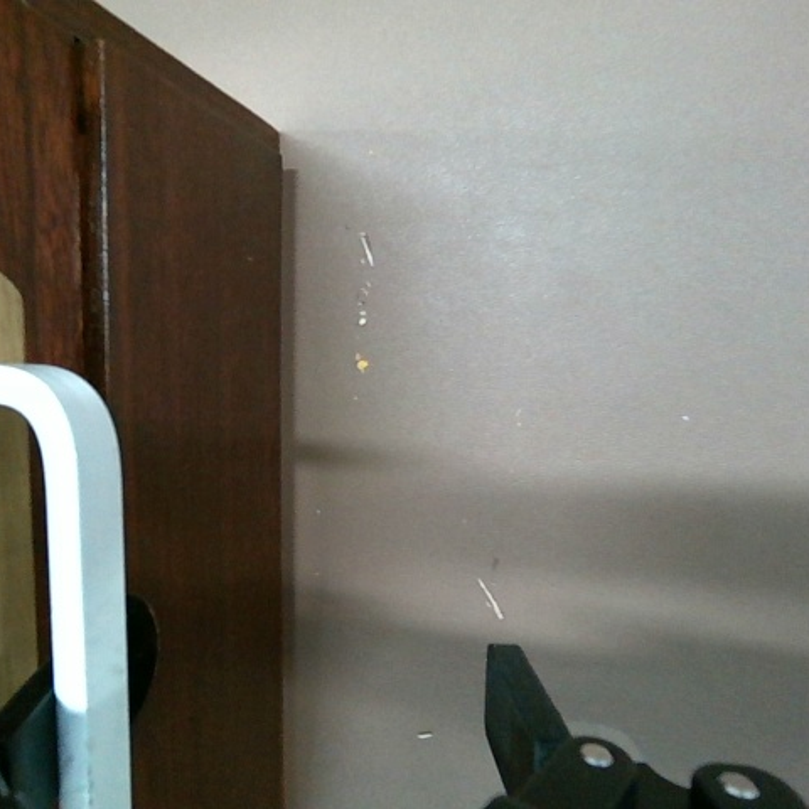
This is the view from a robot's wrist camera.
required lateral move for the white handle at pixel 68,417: left
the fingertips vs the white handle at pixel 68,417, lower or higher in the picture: lower
